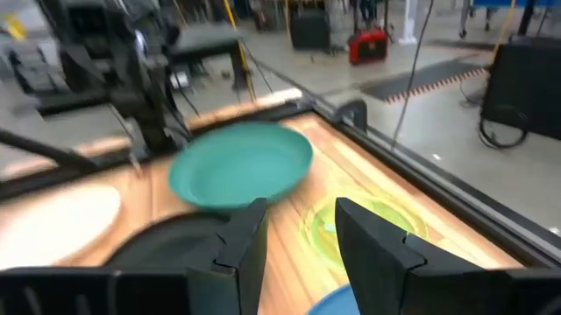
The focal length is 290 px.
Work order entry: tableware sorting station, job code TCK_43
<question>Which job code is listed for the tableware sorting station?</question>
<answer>The job code listed is TCK_43.</answer>
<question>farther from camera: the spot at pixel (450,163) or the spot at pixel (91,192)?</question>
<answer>Of the spot at pixel (450,163) and the spot at pixel (91,192), the camera is farther from the spot at pixel (450,163).</answer>
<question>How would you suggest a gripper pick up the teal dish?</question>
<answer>Pinch it gently by the rim.</answer>
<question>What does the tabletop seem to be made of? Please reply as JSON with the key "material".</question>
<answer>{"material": "wood"}</answer>
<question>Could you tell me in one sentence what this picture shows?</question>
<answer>A robot gripper's dark fingers reach over a wooden tabletop scattered with round, plate-like items in several colours, with a workshop-like room behind.</answer>
